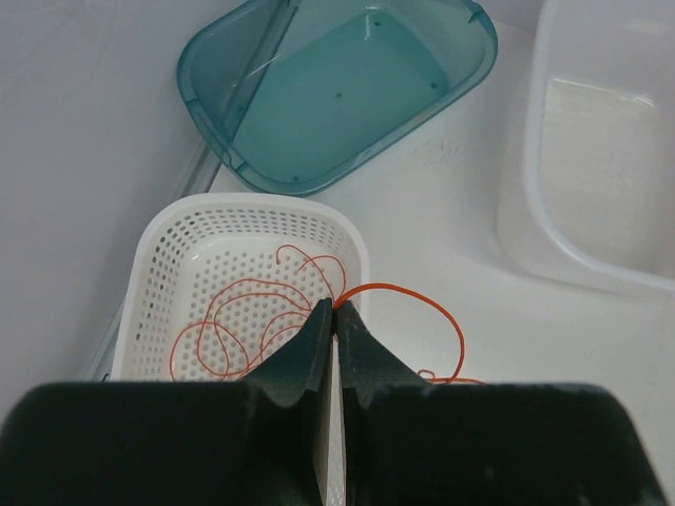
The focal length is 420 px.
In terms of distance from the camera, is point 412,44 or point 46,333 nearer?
point 46,333

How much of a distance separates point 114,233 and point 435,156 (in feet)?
1.403

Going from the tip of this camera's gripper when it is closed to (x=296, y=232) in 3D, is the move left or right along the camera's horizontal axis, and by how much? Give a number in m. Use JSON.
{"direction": "left", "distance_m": 0.036}

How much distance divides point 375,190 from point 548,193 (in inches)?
9.17

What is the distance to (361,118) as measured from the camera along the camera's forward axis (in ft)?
1.885

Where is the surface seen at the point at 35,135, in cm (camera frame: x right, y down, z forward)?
(-25.1, -11.3, 35.3)

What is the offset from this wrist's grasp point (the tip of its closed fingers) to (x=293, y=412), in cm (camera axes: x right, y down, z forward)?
(-0.2, -0.2, -10.8)

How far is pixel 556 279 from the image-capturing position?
0.493 m

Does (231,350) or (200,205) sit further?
(231,350)

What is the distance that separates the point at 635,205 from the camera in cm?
53.2

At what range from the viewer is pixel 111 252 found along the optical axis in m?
0.518

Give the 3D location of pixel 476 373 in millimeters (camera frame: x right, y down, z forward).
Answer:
(178, 129, 485)

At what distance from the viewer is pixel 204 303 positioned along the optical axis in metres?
0.505

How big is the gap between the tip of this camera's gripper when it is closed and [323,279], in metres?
0.359

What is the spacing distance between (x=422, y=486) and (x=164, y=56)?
0.551 m

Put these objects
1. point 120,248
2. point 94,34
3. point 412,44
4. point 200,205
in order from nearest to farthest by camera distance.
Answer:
point 94,34
point 200,205
point 120,248
point 412,44

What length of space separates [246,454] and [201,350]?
1.610 feet

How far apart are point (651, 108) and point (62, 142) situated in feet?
2.398

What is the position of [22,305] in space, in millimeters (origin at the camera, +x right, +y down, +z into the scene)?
(-305, 39, 412)

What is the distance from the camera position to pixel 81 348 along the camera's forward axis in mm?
533

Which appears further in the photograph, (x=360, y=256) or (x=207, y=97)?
(x=207, y=97)

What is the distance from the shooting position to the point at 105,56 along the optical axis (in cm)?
39.2

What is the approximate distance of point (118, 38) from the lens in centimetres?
39.8

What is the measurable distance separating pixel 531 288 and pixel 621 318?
0.120m

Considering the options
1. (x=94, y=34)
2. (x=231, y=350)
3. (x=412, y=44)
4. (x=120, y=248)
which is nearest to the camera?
(x=94, y=34)

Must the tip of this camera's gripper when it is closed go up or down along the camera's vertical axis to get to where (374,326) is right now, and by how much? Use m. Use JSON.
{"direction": "down", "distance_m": 0.057}

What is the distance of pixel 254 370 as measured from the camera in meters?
0.085
